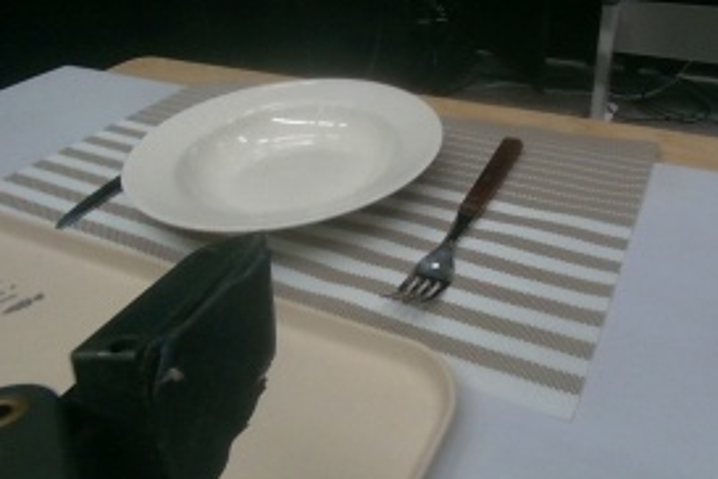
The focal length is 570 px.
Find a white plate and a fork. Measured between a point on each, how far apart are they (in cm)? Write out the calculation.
White plate: at (282, 151), depth ≈ 44.0 cm
Fork: at (458, 222), depth ≈ 36.1 cm
Offset in the image plane ≈ 14.5 cm
Depth offset = 44.0 − 36.1 = 7.9 cm
Total distance = √(offset in the image plane² + depth offset²) = √(14.5² + 7.9²) = 16.5 cm
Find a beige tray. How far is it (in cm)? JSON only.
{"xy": [9, 314], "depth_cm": 30.9}
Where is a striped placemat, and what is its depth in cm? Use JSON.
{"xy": [548, 275], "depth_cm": 32.3}
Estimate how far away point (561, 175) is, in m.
0.41
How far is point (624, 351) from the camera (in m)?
0.28
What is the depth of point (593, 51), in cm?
215.3
